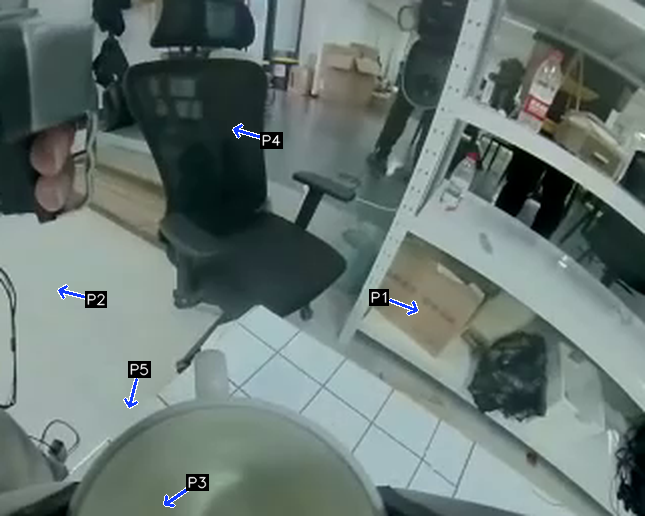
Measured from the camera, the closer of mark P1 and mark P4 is mark P4.
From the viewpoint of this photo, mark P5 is 88.0 centimetres away.
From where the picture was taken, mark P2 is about 121.0 centimetres away.
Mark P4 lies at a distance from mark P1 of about 96.8 centimetres.
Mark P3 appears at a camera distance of 6.0 centimetres.
